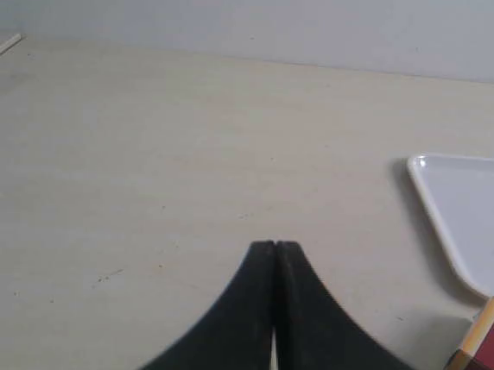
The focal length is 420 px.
Compared with the fingertips, the white tray at pixel column 488, row 204 sits off to the side by 21.0 cm right.
